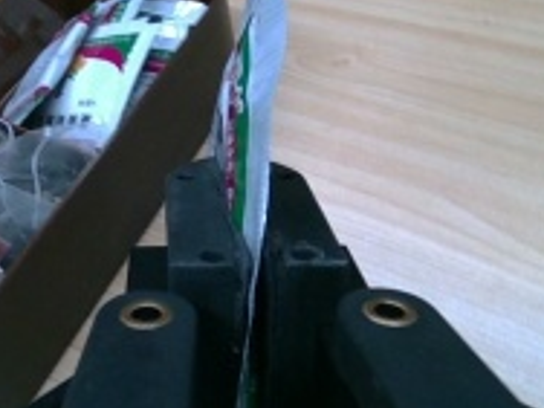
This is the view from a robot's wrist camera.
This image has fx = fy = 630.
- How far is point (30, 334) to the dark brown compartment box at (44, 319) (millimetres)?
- 8 millimetres
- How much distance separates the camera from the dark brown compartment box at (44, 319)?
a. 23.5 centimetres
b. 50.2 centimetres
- a
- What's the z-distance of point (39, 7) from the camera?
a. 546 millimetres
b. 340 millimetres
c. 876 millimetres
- b
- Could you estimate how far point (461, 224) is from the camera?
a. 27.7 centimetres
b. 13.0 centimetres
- a
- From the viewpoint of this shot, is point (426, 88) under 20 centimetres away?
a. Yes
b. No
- b
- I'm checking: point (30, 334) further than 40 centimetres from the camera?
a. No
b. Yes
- a
